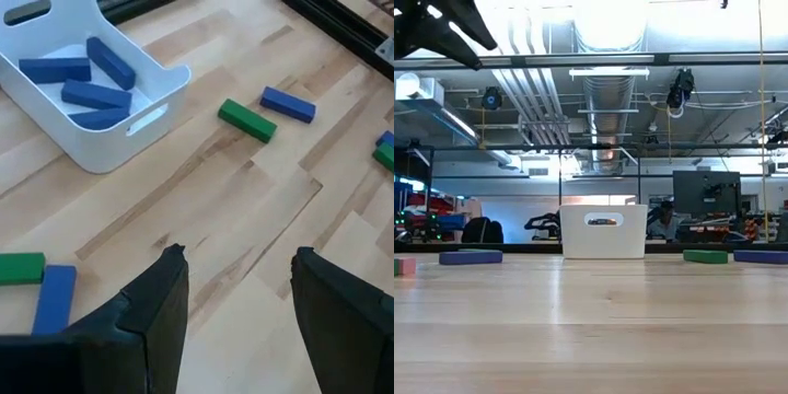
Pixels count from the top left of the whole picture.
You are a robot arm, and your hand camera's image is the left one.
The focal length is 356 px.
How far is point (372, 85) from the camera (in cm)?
56.2
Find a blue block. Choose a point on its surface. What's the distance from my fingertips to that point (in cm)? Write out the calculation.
Where the fingertips would meet: at (241, 262), depth: about 11.0 cm
Blue block: at (52, 301), depth: about 29.1 cm
Forward = object depth - fingertip depth = 29.1 - 11.0 = 18.1 cm
Right of the fingertips: about -13.9 cm
Down from the fingertips: about 6.4 cm
Distance = sqrt(forward^2 + right^2 + down^2) = sqrt(18.1^2 + (-13.9)^2 + 6.4^2) = 23.7 cm
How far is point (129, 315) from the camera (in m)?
0.065
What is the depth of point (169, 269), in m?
0.087
